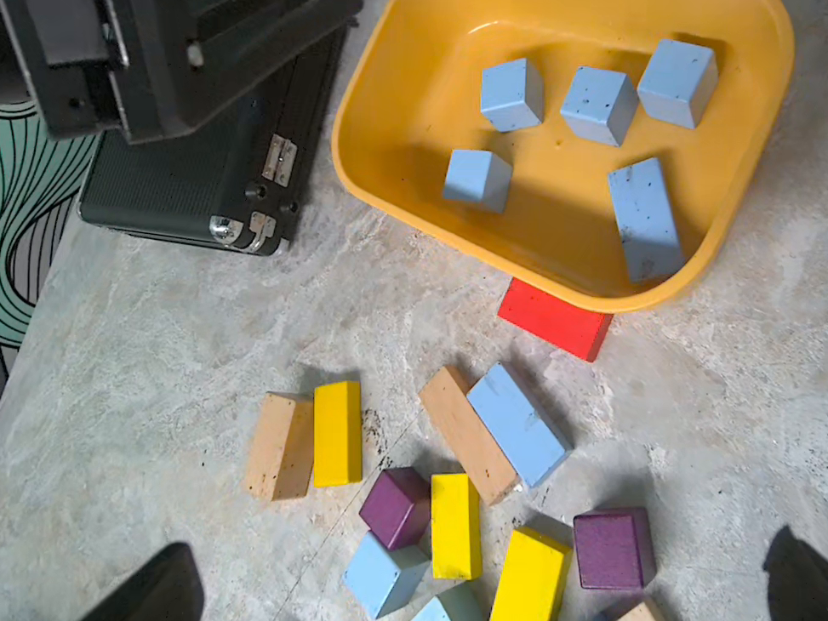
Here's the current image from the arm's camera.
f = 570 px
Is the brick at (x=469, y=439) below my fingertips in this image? no
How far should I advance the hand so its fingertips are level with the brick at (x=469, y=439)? 18.3 centimetres
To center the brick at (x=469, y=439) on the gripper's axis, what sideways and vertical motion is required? left 0.2 centimetres and down 14.8 centimetres
